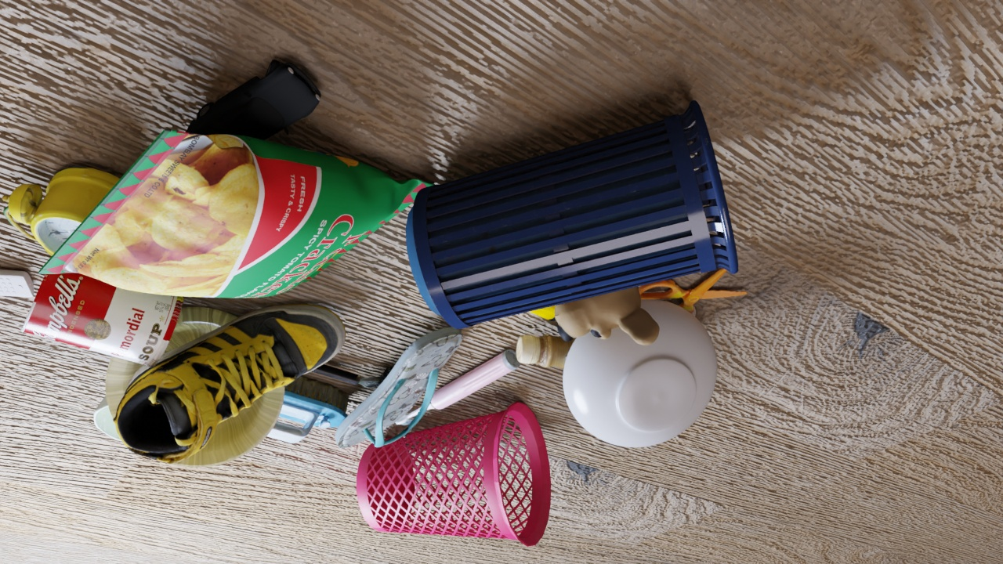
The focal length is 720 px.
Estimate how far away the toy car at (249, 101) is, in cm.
55.4
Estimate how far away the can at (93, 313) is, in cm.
69.4
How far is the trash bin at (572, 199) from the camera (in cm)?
60.1
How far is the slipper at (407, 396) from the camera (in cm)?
88.3
